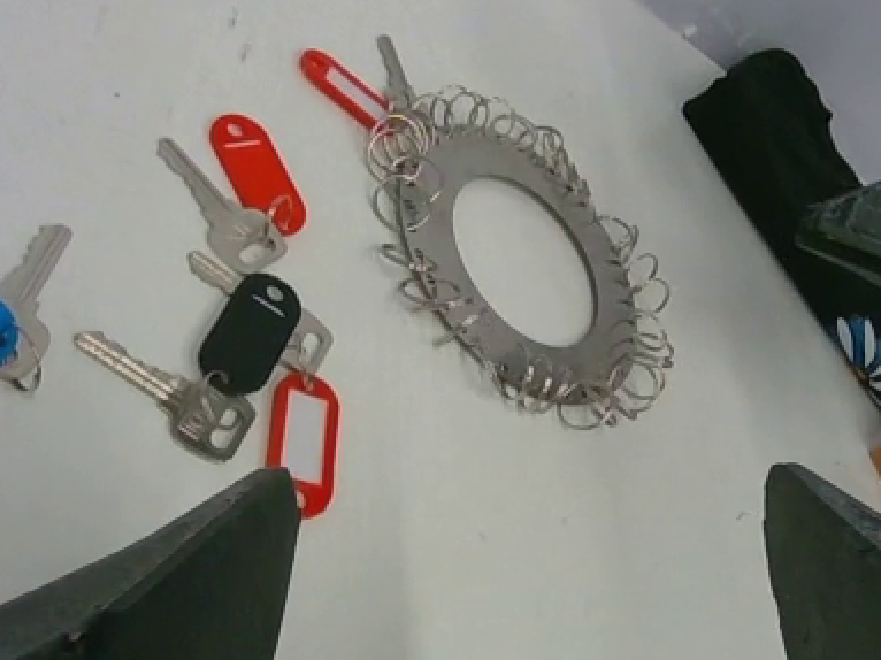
Does hugging the right side of the frame give less or more clearance from the black key at 247,336 than hugging the left side?
Answer: more
The black cloth at 760,123 should sit in the middle of the final image. Trimming is not allowed, only adding canvas: which side, right or left?
Answer: right
